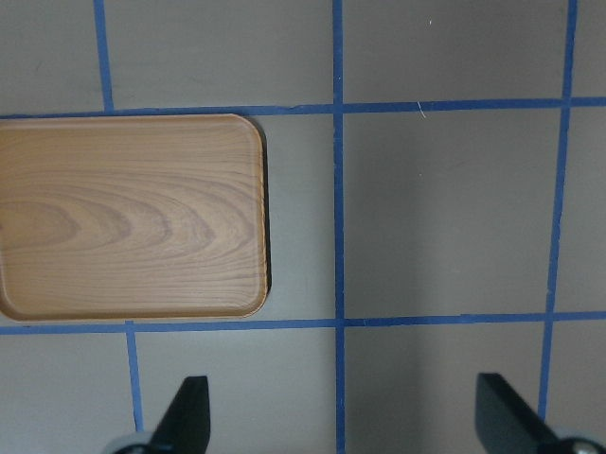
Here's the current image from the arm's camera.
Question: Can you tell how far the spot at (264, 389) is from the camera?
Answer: 518 mm

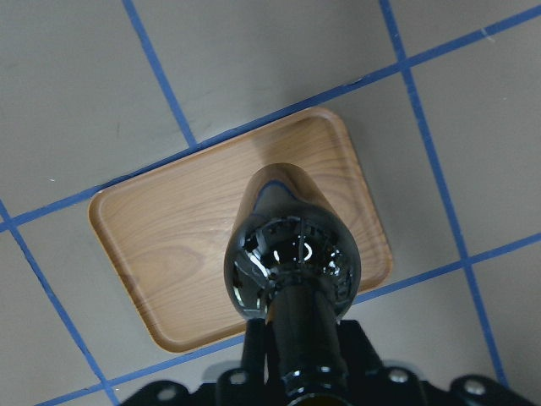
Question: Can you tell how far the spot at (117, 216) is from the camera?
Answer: 454 mm

